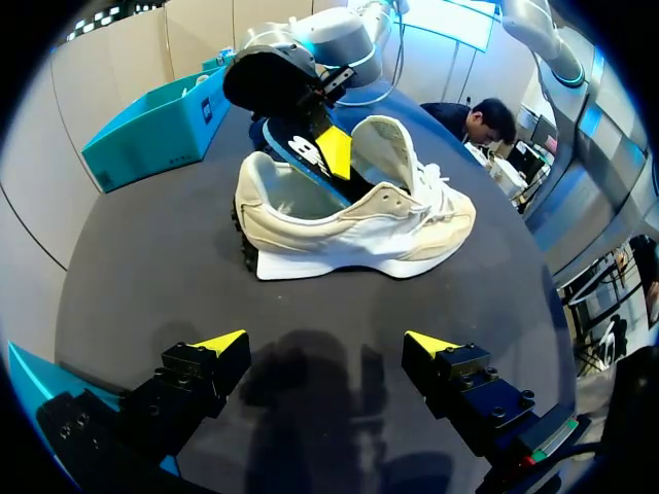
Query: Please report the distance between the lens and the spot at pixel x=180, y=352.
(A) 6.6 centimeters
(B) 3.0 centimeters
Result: (A) 6.6 centimeters
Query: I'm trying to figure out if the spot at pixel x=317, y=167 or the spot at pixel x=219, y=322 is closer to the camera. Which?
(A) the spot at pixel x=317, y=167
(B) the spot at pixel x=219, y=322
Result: (A) the spot at pixel x=317, y=167
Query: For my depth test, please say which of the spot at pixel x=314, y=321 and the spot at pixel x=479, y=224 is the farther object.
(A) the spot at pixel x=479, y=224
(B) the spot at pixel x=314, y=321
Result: (A) the spot at pixel x=479, y=224
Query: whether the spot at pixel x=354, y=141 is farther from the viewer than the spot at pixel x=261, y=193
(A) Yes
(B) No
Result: (A) Yes
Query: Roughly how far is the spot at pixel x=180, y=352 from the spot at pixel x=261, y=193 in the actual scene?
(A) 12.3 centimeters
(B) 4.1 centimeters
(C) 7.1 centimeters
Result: (A) 12.3 centimeters
